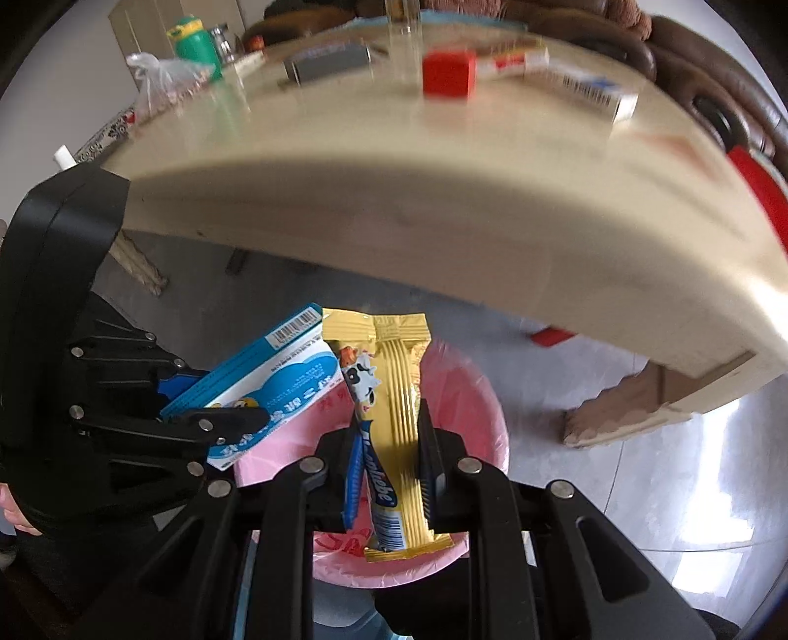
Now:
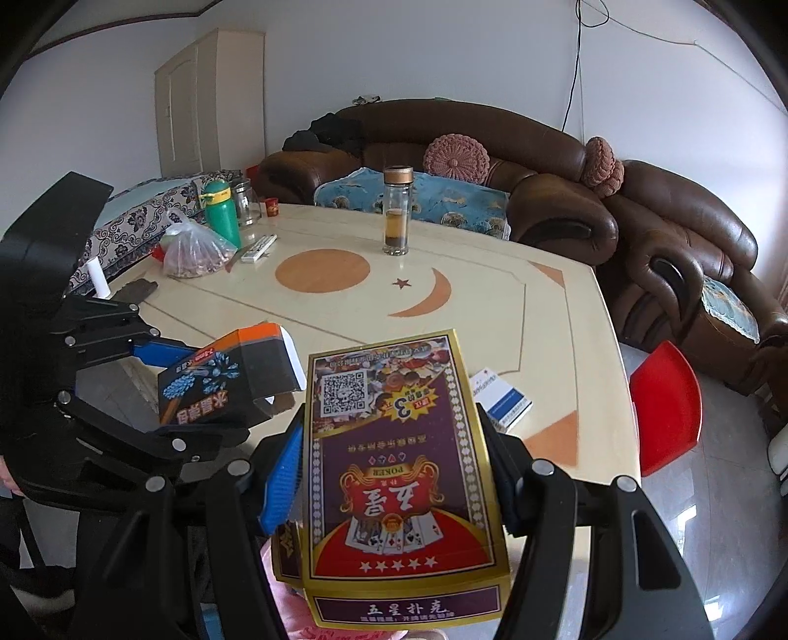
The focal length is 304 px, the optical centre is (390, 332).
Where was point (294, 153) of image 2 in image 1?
[278, 16]
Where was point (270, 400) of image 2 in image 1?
moved
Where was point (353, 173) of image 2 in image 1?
[348, 23]
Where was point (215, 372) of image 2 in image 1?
moved
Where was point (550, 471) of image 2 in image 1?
on the gripper
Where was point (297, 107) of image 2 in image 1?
out of view
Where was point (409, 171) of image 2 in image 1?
out of view
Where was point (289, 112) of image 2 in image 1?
out of view
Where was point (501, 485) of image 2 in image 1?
on the gripper
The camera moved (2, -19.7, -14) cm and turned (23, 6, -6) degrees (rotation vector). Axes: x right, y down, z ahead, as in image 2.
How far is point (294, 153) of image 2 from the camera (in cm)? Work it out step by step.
Match in image 1: (278, 16)
Lens distortion: too large to triangulate
Depth ≈ 140.2 cm
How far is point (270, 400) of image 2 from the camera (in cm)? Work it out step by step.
Match in image 1: it moved, so can't triangulate
Depth ≈ 15.1 cm
